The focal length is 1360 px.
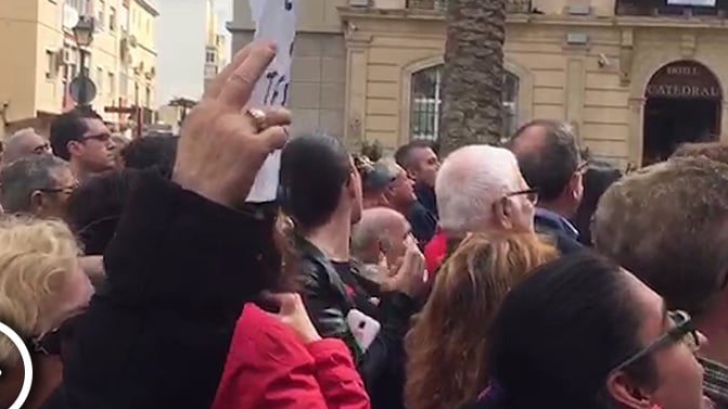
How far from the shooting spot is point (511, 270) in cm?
335

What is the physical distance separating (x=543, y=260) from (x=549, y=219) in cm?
209

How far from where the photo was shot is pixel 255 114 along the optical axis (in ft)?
7.44

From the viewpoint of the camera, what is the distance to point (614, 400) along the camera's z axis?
2.29 m

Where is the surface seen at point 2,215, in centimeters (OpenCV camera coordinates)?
(-107, 3, 406)

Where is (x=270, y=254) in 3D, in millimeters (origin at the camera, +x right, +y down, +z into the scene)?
(-162, 87, 2378)

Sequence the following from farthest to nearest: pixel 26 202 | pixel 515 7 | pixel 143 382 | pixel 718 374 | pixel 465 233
pixel 515 7, pixel 26 202, pixel 465 233, pixel 718 374, pixel 143 382

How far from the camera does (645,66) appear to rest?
24.8 metres

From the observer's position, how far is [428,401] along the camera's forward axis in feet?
10.6

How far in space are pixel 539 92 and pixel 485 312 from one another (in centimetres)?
2207

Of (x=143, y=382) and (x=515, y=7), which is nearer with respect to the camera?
(x=143, y=382)

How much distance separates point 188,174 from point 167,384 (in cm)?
34

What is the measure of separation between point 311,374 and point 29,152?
541 centimetres

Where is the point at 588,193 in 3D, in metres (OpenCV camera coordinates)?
(1.28, -0.06, 7.71)

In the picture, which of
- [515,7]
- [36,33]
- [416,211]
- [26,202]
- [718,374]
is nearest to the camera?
[718,374]

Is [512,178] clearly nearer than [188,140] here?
No

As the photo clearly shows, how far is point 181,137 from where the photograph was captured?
2.26m

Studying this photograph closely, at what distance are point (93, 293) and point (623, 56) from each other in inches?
909

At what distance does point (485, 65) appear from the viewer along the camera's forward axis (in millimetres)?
15721

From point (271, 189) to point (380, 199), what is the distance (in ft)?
17.0

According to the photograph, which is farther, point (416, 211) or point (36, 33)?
point (36, 33)

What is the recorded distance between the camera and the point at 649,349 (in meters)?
2.34

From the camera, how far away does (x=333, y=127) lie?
1008 inches
